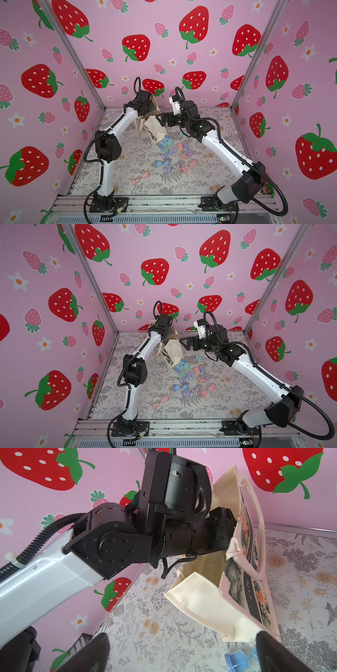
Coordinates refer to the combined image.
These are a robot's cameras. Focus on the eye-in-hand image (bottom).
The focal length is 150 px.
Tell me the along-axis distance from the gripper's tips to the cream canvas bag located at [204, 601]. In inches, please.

5.5in

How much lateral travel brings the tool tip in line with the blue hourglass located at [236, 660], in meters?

0.121m right

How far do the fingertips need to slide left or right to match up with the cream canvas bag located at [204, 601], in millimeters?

38mm right

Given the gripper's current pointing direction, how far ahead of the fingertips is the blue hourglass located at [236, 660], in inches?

5.5in

